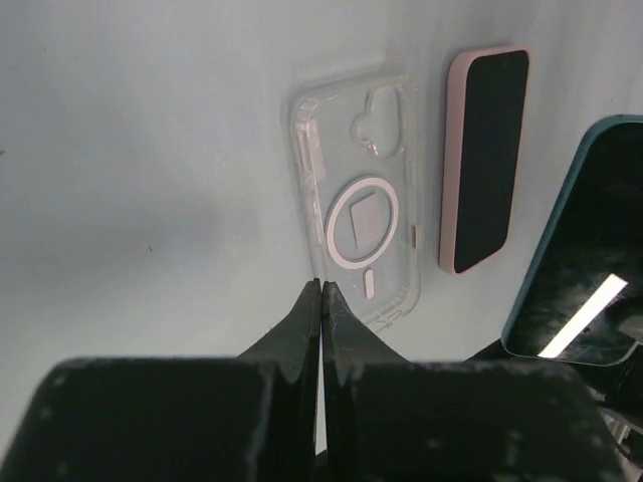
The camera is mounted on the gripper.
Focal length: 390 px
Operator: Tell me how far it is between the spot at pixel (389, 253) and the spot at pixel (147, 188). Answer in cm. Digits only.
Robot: 15.0
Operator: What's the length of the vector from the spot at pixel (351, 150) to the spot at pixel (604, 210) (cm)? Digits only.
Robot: 12.2
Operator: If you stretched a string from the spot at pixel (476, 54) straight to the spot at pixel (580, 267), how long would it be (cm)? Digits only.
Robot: 13.1
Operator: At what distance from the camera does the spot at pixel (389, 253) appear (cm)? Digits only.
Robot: 24.8
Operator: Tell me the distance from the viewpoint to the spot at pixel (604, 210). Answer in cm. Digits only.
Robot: 17.8
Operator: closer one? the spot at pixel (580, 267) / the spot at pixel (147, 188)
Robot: spot at pixel (147, 188)
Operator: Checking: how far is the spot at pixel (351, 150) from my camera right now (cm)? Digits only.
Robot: 20.2
